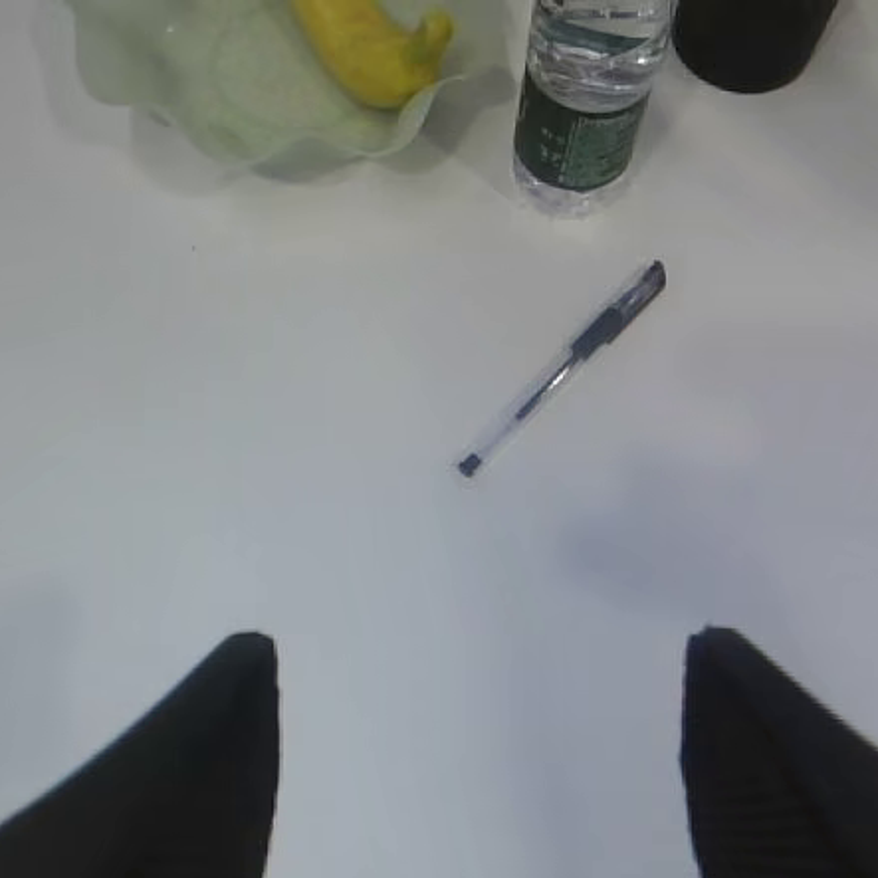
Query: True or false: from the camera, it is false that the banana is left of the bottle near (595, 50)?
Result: false
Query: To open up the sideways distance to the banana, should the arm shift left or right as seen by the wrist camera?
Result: right
